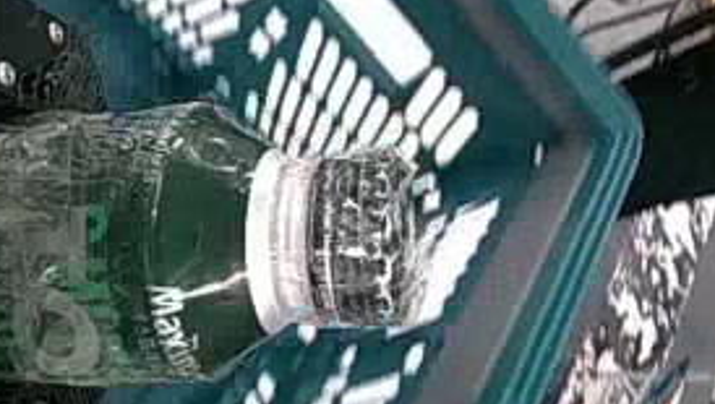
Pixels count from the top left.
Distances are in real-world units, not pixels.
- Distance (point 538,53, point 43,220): 20cm
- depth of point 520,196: 28cm
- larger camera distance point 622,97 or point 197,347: point 622,97
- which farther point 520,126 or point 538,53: point 520,126
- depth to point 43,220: 13cm
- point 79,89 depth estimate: 16cm
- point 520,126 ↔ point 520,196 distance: 4cm
